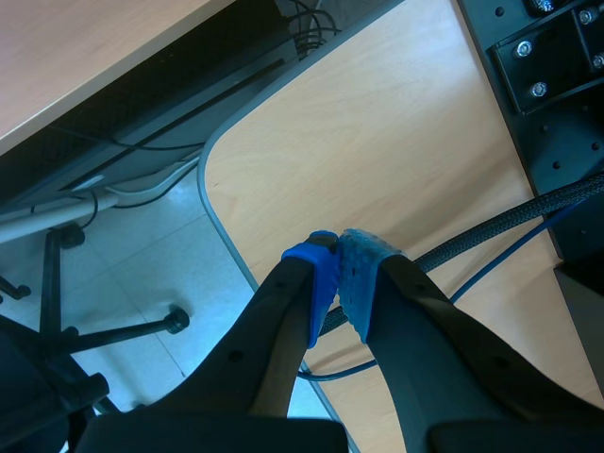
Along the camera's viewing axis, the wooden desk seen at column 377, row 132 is 285 mm out.
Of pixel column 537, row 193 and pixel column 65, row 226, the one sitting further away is pixel column 65, row 226.
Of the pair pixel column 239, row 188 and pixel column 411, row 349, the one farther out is pixel column 239, row 188.
